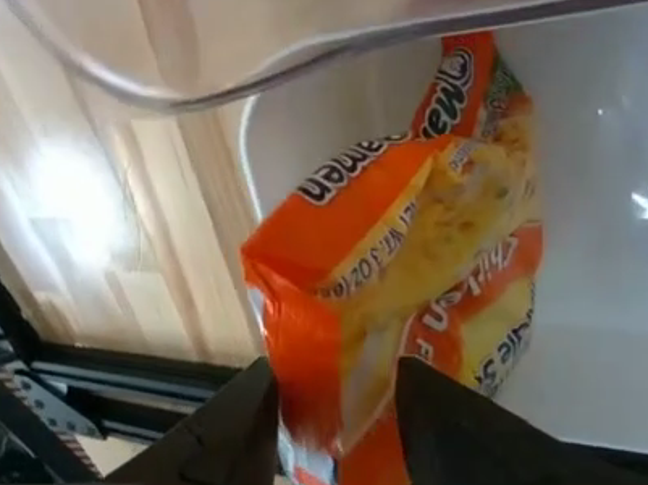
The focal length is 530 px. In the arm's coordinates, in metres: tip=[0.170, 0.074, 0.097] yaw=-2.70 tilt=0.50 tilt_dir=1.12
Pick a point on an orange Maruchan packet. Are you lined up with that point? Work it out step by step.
Orange Maruchan packet: pixel (417, 269)
Going straight down, the gripper lands at: (339, 379)
Gap right in the picture ≈ 0.010 m
Gap up in the picture ≈ 0.019 m
Picture right, in the arm's axes = (cos(yaw), sin(yaw)) = (cos(-2.70), sin(-2.70)) = (-0.904, -0.427)
Picture up, in the arm's axes = (-sin(yaw), cos(yaw)) = (0.427, -0.904)
Move = gap right × picture right + gap up × picture up = 0.010 × (-0.904, -0.427) + 0.019 × (0.427, -0.904) = (-0.001, -0.021) m
Goal = tip + move = (0.170, 0.074) + (-0.001, -0.021) = (0.169, 0.053) m
Distance to move = √((-0.001)² + (-0.021)²) = 0.021 m
Lined up (within 0.02 m)? 0.021 ≥ 0.02, so no
